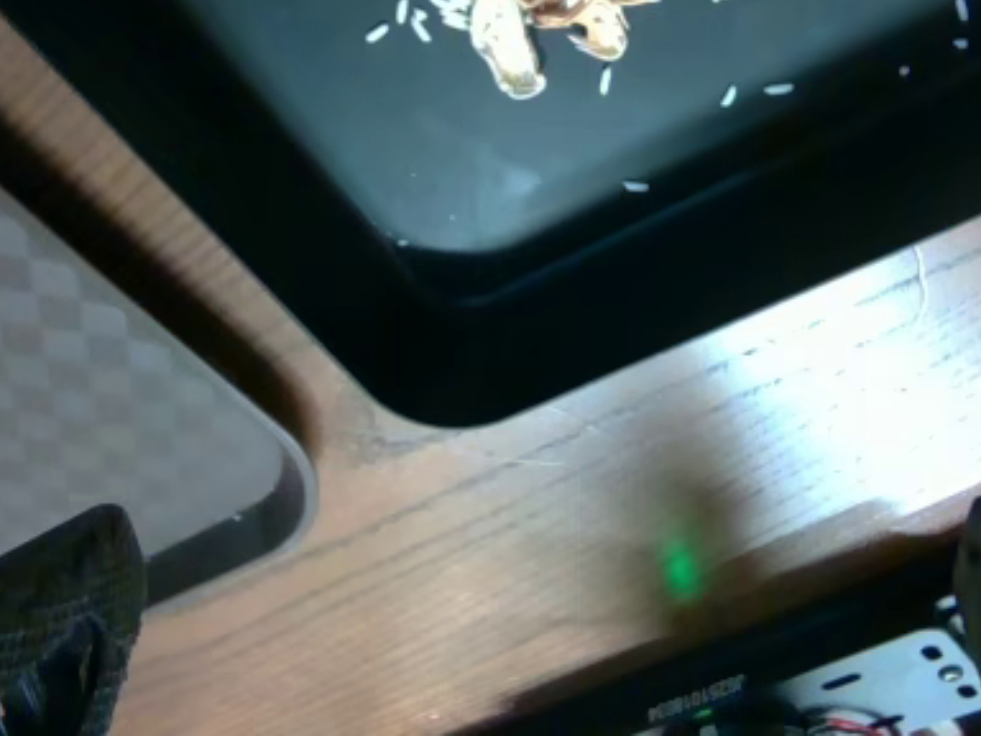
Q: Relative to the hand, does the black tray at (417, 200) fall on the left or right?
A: left
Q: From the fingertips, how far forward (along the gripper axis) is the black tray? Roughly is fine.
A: 0.14 meters
